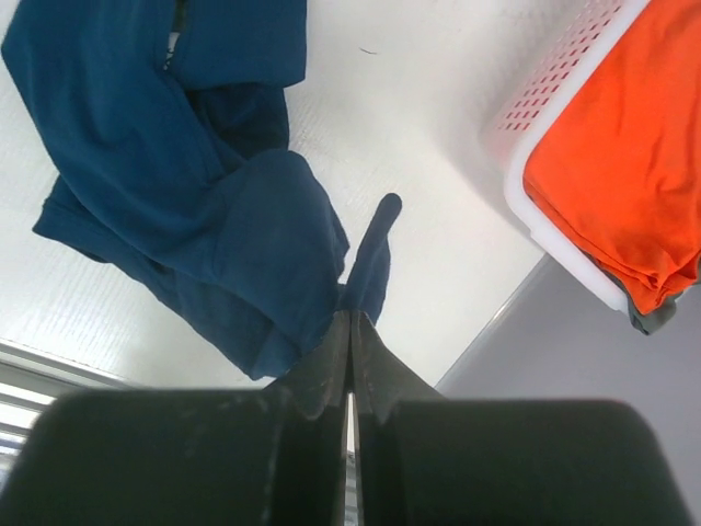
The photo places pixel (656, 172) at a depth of 14.6 inches.
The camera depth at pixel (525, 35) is 14.2 inches.
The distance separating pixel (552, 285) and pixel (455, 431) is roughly 20.2 inches.
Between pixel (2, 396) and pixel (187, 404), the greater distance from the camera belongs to pixel (2, 396).
